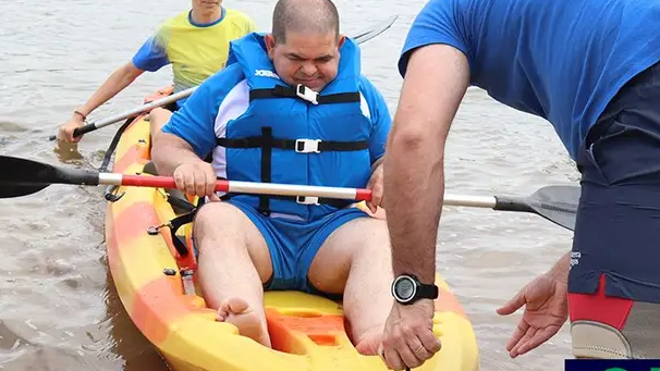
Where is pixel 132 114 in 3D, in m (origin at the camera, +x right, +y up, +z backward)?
(-1.14, 0.41, -5.85)

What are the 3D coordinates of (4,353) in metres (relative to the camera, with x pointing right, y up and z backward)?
(-1.16, -0.60, -3.64)

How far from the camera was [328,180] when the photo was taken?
3576 millimetres

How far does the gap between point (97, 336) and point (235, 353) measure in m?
1.16

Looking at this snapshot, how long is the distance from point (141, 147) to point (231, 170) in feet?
5.79

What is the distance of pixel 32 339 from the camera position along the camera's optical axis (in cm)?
377

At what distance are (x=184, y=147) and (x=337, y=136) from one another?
54cm

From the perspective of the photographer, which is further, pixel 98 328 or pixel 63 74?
pixel 63 74

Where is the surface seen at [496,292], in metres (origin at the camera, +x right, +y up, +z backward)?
(0.72, -0.46, -4.55)

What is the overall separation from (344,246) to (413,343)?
1.35 m

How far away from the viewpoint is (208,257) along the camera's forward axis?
328 cm

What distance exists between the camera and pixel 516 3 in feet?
6.37

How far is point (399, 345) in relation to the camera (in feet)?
6.85

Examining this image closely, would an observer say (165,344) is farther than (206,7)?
No

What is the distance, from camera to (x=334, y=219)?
3.54 m

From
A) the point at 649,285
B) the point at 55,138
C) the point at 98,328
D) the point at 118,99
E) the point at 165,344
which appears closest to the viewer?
the point at 649,285

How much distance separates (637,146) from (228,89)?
2.08 meters

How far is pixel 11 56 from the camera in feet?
28.7

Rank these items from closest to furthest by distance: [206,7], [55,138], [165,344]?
1. [165,344]
2. [206,7]
3. [55,138]

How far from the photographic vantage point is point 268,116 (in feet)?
11.5

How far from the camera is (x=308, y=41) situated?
3373 mm

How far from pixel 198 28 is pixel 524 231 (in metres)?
2.06

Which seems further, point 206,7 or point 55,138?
point 55,138
